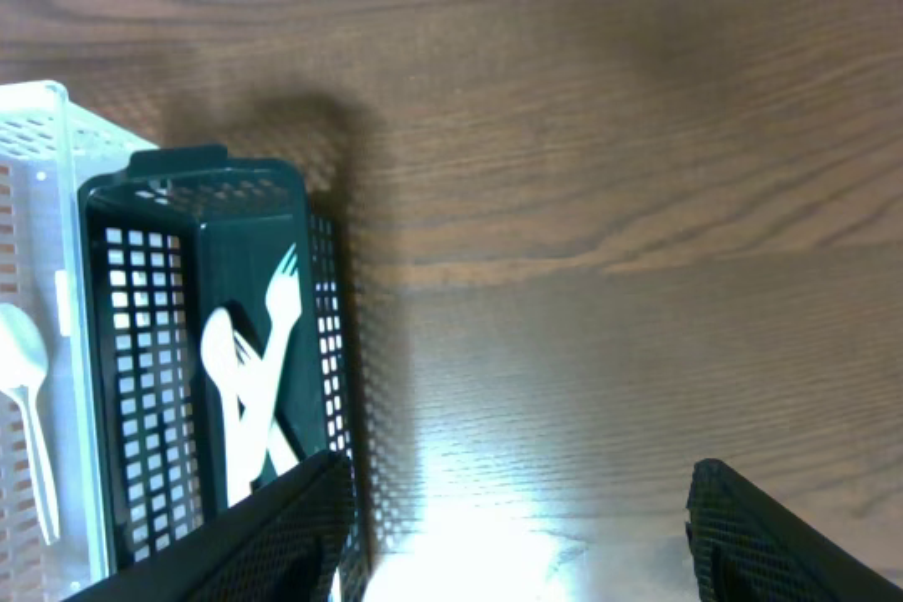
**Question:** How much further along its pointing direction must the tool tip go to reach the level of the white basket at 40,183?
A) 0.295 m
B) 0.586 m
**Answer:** A) 0.295 m

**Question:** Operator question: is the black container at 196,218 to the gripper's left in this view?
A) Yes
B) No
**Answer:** A) Yes

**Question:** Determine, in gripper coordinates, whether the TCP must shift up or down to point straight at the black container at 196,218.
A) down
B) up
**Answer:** A) down

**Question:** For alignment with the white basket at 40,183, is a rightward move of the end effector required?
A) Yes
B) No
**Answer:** B) No

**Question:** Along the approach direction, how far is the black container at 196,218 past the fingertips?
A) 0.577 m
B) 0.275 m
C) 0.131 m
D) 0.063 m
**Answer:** B) 0.275 m

